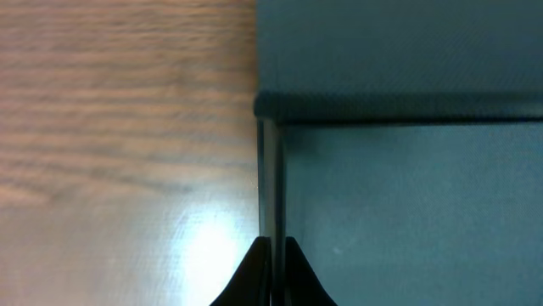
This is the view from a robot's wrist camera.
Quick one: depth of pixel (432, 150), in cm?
Roughly 16.5 centimetres from the viewpoint.
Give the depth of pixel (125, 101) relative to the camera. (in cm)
17.3 centimetres, roughly.
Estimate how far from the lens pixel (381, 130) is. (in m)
The camera is 0.165 metres from pixel (381, 130).
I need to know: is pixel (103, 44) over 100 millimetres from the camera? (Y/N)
Y
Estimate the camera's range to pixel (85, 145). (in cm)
Somewhere near 17.6 centimetres.
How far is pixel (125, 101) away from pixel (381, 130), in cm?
16.0 centimetres or so.
